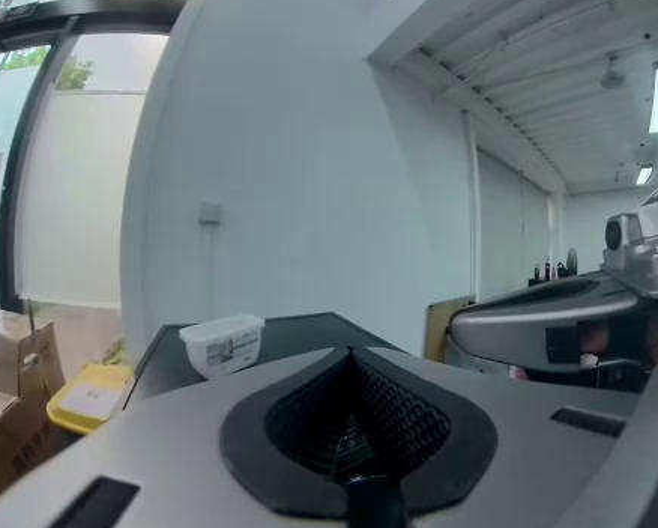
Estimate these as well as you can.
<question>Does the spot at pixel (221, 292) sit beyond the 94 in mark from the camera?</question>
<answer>no</answer>
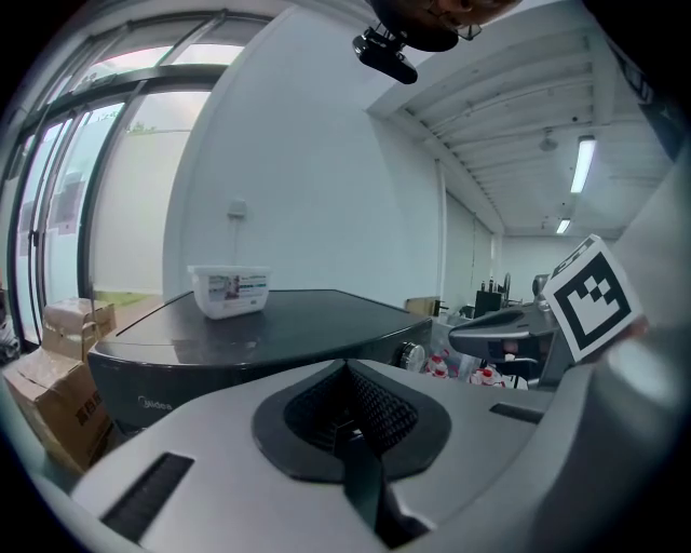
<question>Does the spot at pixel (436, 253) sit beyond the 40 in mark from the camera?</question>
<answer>yes</answer>
